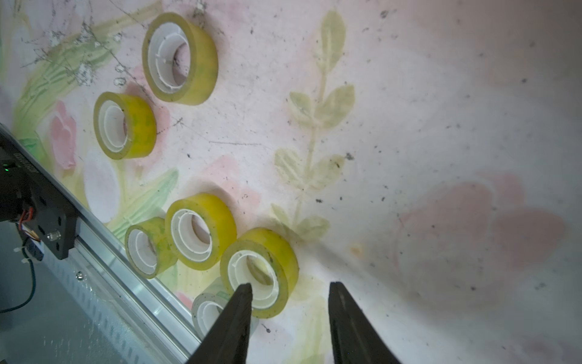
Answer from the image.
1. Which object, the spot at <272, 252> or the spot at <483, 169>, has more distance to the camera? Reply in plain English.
The spot at <272, 252>.
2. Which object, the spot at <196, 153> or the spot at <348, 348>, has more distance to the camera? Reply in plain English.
The spot at <196, 153>.
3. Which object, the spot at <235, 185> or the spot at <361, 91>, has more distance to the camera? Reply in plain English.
The spot at <235, 185>.
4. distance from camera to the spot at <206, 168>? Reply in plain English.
That's 14.6 cm.
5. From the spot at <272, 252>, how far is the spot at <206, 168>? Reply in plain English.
Approximately 7.3 cm.
